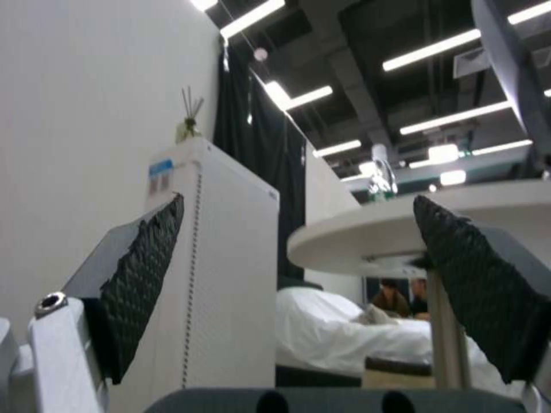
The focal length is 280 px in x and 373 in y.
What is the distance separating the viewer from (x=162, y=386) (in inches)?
30.71

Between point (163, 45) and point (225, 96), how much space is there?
430mm

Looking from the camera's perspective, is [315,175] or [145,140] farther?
[315,175]

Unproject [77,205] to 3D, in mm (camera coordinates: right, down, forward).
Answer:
(-793, -4, 1109)

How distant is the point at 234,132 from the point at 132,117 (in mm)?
668

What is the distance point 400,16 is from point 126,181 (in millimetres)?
3159

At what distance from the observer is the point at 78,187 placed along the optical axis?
1.116m

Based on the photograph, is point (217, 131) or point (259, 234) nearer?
point (259, 234)

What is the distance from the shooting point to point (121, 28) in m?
1.304

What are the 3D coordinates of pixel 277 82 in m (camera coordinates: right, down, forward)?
(0.027, -1.331, 3.991)

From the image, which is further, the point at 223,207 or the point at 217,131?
the point at 217,131

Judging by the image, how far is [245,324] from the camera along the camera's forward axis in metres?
0.950

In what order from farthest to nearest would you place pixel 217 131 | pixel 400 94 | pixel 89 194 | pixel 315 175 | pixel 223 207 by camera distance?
pixel 400 94 > pixel 315 175 > pixel 217 131 > pixel 89 194 > pixel 223 207

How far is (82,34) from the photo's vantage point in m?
1.167

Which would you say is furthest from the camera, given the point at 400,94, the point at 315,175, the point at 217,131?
the point at 400,94

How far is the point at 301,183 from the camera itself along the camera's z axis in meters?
2.558

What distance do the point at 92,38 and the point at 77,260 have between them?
28.10 inches

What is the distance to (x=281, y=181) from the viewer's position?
7.480ft

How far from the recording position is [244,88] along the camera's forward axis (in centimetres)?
197.2

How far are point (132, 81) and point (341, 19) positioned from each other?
8.113ft

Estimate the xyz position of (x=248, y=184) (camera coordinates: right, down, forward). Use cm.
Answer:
(-10.3, -6.4, 107.7)

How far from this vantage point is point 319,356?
5.639 feet

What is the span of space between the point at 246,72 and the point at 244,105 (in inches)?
7.73
